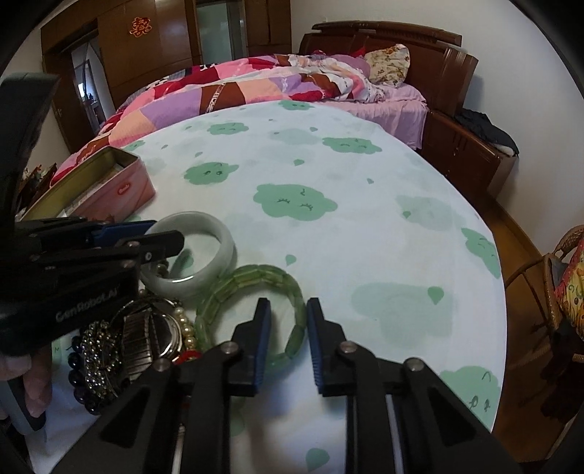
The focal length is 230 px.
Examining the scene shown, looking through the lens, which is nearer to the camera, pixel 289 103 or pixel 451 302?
pixel 451 302

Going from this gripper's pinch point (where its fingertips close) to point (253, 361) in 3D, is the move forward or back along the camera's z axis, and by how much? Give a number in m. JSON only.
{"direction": "back", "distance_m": 0.058}

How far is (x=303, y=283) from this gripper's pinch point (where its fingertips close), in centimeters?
2.0

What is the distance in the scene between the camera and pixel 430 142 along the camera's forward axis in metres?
0.997

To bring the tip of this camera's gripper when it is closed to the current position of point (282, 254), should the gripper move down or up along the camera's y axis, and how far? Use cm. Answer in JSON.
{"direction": "up", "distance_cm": 3.3}

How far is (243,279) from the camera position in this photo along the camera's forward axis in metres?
0.130

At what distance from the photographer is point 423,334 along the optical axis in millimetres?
102

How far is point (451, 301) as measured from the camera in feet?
0.361

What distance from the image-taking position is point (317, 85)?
83.3 centimetres

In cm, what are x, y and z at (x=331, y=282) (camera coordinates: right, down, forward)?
(2.8, 2.0, 13.4)

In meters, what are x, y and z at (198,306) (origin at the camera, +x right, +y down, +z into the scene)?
(-0.052, 0.034, 0.124)

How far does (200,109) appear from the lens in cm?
67.4

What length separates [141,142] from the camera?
0.308m

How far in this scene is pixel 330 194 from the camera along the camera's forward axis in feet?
0.605

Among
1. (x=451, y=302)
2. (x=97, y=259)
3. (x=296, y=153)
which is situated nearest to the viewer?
(x=97, y=259)

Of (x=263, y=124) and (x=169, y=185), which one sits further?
(x=263, y=124)

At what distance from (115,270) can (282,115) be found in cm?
32.7

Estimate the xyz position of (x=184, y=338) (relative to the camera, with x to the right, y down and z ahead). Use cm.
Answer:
(-5.4, 4.8, 10.5)

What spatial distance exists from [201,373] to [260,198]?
153 millimetres

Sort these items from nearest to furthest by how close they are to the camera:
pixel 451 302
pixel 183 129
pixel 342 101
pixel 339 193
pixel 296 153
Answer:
pixel 451 302 → pixel 339 193 → pixel 296 153 → pixel 183 129 → pixel 342 101

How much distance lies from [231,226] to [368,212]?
0.110 m

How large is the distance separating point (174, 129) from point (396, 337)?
425 millimetres

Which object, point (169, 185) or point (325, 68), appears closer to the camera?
point (169, 185)

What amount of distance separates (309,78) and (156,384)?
3.911 feet

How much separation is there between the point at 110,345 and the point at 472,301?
0.228 meters

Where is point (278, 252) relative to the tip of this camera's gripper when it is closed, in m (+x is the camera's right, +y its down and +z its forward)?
(-0.005, -0.034, 0.022)

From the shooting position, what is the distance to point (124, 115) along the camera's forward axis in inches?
28.03
